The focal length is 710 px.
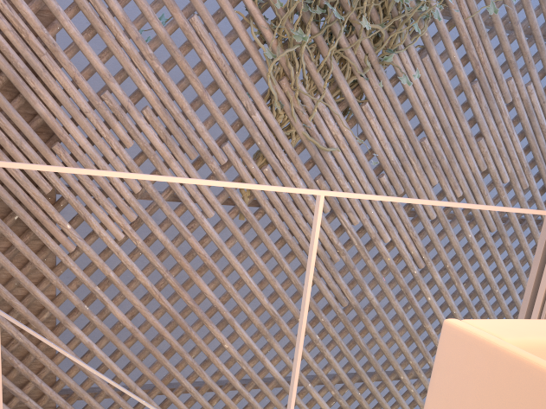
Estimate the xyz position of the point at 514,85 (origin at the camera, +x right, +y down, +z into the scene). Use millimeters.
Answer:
(1029, -470, 3396)

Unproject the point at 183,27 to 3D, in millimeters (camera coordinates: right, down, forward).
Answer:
(-300, -555, 2691)

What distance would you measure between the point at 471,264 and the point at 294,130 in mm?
1188

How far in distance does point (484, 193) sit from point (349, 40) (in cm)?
96

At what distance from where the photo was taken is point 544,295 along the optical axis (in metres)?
1.60

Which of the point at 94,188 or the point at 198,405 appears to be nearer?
the point at 94,188

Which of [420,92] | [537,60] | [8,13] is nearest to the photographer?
[8,13]

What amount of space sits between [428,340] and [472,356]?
8.47 ft

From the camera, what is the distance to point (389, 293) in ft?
10.7

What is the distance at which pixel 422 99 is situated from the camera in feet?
10.5

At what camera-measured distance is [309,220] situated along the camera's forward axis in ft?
9.92

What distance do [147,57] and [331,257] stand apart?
1058 mm

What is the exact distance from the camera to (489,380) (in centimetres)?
96

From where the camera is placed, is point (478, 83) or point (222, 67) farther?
point (478, 83)

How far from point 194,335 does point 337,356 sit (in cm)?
77

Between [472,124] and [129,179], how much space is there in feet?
5.20

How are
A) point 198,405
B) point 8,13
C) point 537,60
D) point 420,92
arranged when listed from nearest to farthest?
point 8,13, point 420,92, point 537,60, point 198,405

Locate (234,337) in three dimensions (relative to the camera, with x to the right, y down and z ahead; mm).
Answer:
(-162, 544, 2996)

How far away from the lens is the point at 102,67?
8.44ft

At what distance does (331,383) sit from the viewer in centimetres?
320

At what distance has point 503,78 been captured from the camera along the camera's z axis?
3.36 m

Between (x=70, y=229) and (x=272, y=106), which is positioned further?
(x=272, y=106)

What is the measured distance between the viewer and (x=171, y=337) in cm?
280
